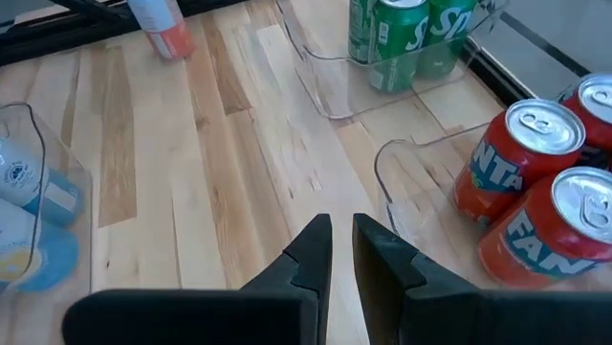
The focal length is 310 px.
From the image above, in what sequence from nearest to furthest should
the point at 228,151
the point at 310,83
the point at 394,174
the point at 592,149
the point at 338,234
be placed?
the point at 592,149 → the point at 338,234 → the point at 394,174 → the point at 228,151 → the point at 310,83

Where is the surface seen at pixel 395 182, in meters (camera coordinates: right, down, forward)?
(0.098, 0.008, 0.363)

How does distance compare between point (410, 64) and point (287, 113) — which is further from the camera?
point (287, 113)

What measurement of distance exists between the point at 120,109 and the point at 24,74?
235mm

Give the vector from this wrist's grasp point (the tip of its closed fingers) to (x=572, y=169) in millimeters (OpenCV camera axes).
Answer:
(168, -23, 102)

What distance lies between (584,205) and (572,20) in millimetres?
2436

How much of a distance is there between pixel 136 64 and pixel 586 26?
8.132 ft

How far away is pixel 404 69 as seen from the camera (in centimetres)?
39.4

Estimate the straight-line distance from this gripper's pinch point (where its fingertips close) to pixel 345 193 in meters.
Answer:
0.254

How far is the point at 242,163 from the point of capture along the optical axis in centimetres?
39.6

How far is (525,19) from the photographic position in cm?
195.8

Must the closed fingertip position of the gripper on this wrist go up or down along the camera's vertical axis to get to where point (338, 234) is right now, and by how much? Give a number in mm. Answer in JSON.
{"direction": "down", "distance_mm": 44}

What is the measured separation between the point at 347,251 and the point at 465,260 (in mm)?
117

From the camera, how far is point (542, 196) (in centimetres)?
21.3

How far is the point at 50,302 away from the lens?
1.049 feet

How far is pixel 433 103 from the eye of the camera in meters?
0.422

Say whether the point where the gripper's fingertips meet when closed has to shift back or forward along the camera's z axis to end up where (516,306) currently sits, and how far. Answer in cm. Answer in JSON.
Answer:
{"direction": "back", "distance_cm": 7.5}

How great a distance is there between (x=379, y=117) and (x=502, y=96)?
167 mm

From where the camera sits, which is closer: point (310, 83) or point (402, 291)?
point (402, 291)

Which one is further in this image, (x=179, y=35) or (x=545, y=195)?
(x=179, y=35)

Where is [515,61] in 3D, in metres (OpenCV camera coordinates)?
(1.166, -0.646, 1.759)

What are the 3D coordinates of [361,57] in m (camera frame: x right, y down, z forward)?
(0.075, -0.174, 0.460)

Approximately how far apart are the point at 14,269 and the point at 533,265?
434 mm

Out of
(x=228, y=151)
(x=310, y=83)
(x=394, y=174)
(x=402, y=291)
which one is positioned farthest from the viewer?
(x=310, y=83)

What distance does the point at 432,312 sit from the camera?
0.050 m

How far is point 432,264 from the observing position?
69 mm

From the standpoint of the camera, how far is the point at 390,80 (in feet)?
1.339
